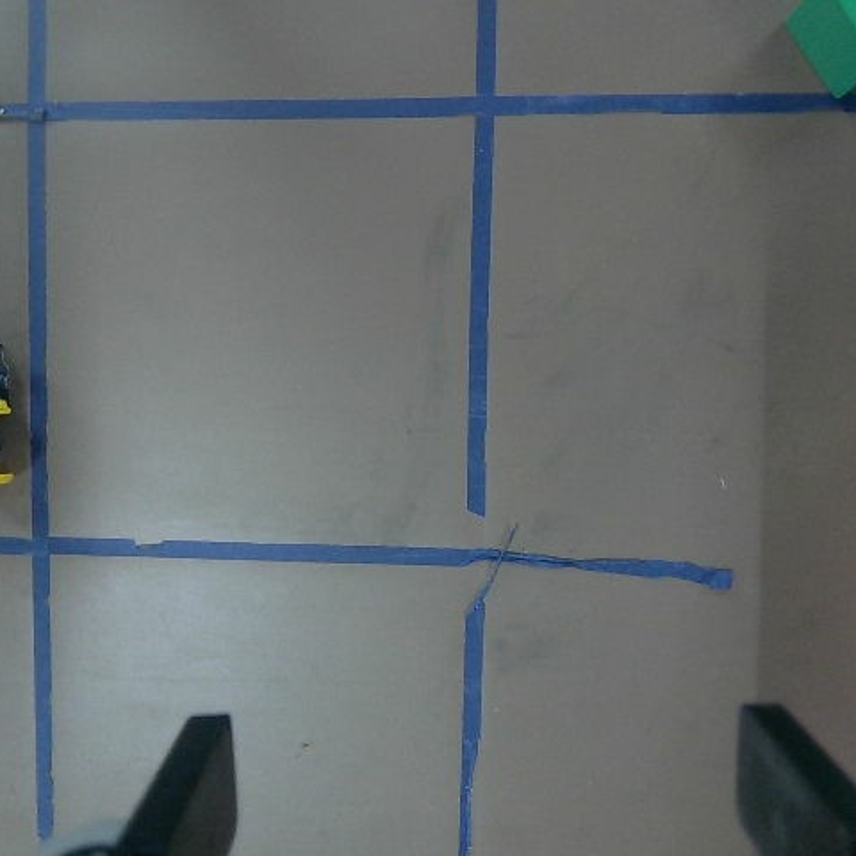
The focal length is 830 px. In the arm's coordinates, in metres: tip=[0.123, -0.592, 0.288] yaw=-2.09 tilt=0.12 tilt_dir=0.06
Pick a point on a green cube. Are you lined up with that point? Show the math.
Green cube: at (849, 40)
Spot straight below the gripper: (482, 536)
Offset right in the picture ≈ 0.172 m
Offset up in the picture ≈ 0.229 m
Picture right, in the arm's axes = (cos(yaw), sin(yaw)) = (cos(-2.09), sin(-2.09)) = (-0.496, -0.868)
Picture up, in the arm's axes = (-sin(yaw), cos(yaw)) = (0.868, -0.496)
Move = offset right * picture right + offset up * picture up = 0.172 * (-0.496, -0.868) + 0.229 * (0.868, -0.496) = (0.113, -0.263) m
New position = tip + move = (0.123, -0.592) + (0.113, -0.263) = (0.236, -0.855) m
Length of the move = sqrt(0.113^2 + (-0.263)^2) = 0.286 m
Lined up (within 0.02 m)? 0.286 >= 0.02, so no
